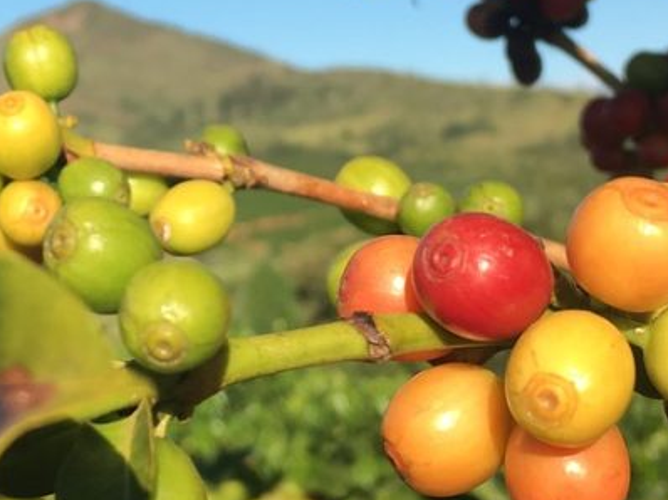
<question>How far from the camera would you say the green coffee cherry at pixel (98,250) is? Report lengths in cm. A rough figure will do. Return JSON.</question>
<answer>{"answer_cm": 19}</answer>
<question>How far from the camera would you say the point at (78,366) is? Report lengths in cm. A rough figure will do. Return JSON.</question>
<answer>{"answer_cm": 16}</answer>
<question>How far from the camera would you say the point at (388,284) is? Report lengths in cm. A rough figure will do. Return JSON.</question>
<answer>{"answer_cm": 20}</answer>
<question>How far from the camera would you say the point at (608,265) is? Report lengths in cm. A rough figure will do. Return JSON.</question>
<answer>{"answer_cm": 18}</answer>
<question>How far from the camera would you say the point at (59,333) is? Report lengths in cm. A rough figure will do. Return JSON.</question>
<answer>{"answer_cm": 16}</answer>
